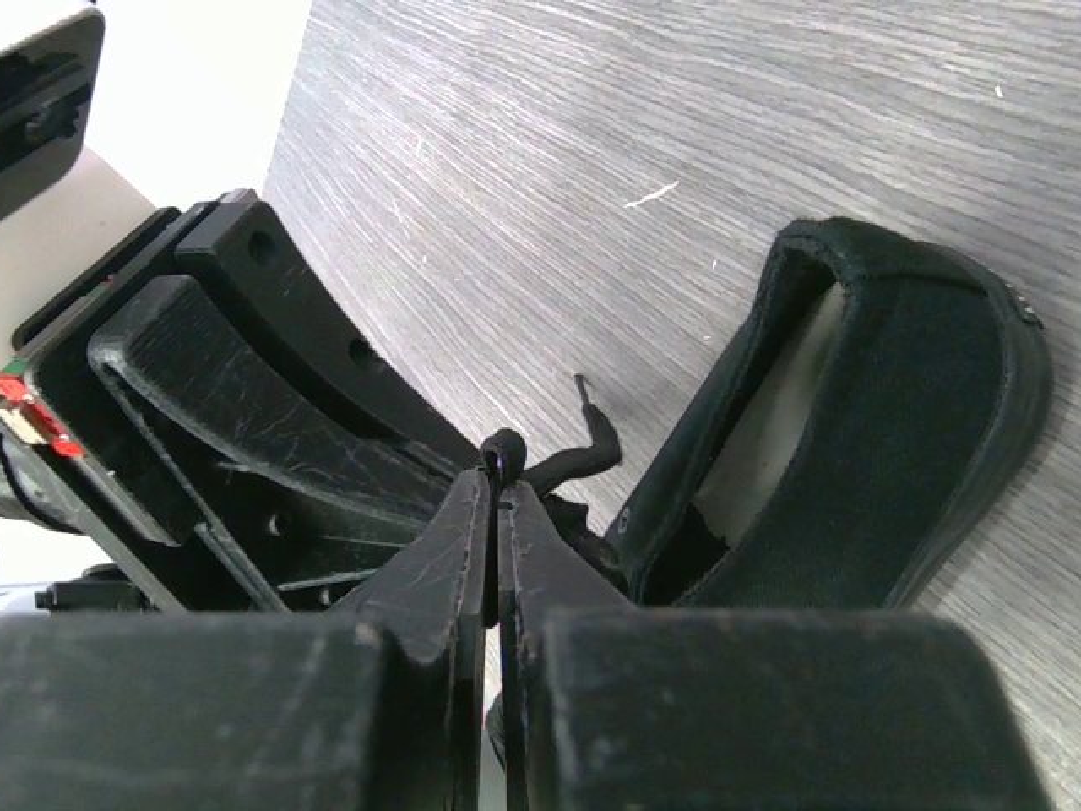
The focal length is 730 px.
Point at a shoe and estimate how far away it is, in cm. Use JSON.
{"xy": [850, 443], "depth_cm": 14.7}
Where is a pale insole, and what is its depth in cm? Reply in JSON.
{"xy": [740, 482], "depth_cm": 17.1}
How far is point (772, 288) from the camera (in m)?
0.15
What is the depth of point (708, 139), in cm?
24.7
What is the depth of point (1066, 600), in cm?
16.0
